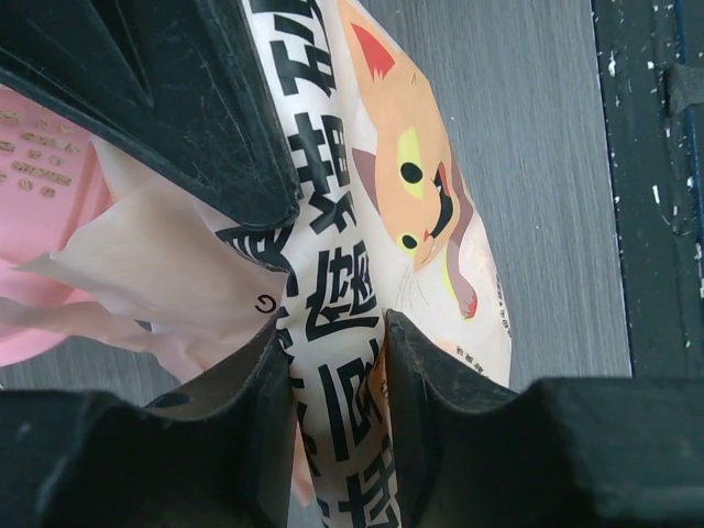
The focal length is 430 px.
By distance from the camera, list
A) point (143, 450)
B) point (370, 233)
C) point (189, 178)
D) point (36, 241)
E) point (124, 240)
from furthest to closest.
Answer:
1. point (36, 241)
2. point (370, 233)
3. point (124, 240)
4. point (189, 178)
5. point (143, 450)

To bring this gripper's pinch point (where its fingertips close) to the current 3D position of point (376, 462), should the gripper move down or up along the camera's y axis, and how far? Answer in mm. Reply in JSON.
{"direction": "down", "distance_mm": 39}

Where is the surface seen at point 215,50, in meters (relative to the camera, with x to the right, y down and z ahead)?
(-0.026, -0.041, 0.080)

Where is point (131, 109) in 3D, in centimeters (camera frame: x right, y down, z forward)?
(-4.5, -3.2, 8.8)

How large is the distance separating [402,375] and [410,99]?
0.352ft

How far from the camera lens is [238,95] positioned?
84 mm

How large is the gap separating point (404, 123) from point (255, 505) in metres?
0.127

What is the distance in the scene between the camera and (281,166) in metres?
0.089

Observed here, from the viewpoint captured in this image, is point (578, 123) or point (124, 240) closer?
point (124, 240)

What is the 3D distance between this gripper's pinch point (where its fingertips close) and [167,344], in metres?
0.072

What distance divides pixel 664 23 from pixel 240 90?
0.344 m

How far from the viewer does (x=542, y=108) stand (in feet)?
0.948

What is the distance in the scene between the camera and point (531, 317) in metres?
0.295

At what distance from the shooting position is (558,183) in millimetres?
293

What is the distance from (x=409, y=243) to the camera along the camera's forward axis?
158 millimetres

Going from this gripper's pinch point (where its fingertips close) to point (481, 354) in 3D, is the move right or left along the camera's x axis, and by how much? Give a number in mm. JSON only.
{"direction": "right", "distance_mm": 57}

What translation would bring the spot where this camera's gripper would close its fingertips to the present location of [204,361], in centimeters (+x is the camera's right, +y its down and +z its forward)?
(-5.2, 1.7, 1.2)

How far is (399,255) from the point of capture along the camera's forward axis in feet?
0.501

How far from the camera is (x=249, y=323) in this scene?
0.459 feet

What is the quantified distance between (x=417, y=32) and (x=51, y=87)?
0.808 feet

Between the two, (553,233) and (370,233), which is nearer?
(370,233)

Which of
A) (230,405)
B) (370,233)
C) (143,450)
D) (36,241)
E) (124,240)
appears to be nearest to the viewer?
(143,450)

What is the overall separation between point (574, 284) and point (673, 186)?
0.329 ft

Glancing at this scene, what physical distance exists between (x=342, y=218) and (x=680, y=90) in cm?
31.7

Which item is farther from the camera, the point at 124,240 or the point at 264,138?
the point at 124,240

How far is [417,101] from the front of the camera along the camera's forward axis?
0.520 feet

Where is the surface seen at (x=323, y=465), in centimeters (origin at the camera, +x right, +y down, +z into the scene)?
(-0.8, 5.6, 12.0)
